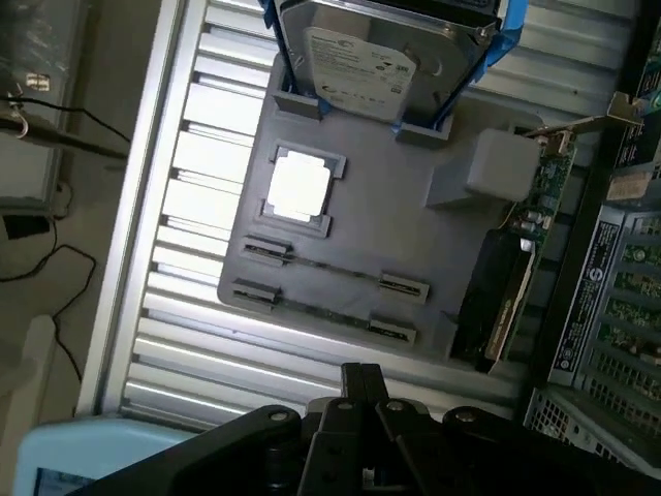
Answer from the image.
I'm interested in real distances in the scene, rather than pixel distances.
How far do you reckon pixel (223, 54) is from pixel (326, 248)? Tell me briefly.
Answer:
~17.9 cm
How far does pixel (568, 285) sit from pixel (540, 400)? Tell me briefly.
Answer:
Around 9.2 cm.
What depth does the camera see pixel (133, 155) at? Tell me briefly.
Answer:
Roughly 33.2 cm from the viewpoint.
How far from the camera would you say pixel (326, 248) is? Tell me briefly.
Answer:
Estimated at 32.5 cm.
